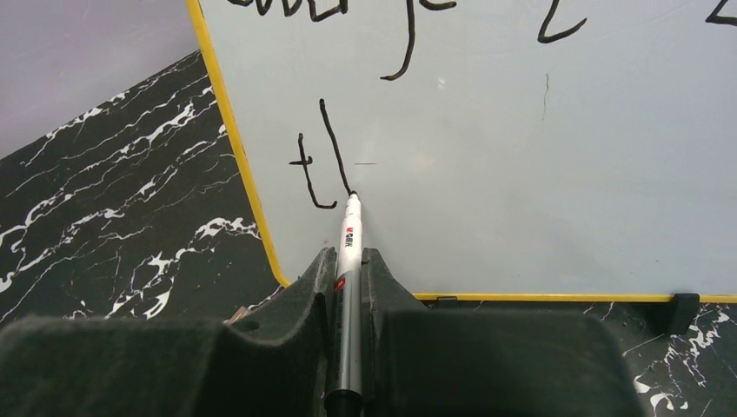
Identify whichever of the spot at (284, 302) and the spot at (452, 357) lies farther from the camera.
the spot at (284, 302)
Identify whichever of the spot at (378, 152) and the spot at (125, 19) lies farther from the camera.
the spot at (125, 19)
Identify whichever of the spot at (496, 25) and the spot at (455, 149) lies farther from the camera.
the spot at (455, 149)
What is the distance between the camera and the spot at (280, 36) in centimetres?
16.5 cm
